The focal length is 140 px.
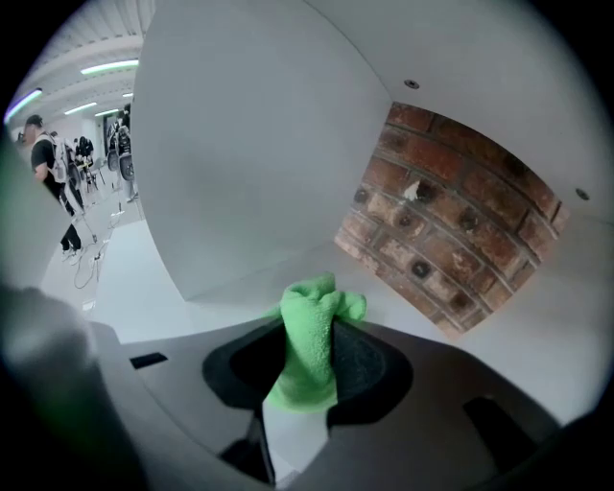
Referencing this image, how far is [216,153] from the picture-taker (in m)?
0.06

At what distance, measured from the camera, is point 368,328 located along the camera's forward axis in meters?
0.08

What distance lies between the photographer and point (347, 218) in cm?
31.1

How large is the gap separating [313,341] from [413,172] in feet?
0.90

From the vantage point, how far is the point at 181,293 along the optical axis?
3.86 inches

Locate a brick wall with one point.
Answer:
[451, 231]

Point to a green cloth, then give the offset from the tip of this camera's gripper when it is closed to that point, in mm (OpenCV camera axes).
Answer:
[309,348], offset (7, 21, -15)

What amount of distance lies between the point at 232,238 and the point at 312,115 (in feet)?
0.36

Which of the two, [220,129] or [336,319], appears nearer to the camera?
[220,129]

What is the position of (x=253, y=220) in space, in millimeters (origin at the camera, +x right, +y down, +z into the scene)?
(-45, -21, 113)

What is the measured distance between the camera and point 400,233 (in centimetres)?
24.0

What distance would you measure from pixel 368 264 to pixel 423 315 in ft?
0.51

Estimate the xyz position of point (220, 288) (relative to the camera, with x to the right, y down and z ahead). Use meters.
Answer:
(-0.088, 0.042, 0.128)

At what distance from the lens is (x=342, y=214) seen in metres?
0.22

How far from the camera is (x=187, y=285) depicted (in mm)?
99

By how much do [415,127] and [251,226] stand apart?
29.0cm

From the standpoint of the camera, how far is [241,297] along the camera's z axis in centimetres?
12.8

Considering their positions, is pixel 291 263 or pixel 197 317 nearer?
pixel 197 317

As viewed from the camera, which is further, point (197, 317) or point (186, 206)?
point (197, 317)
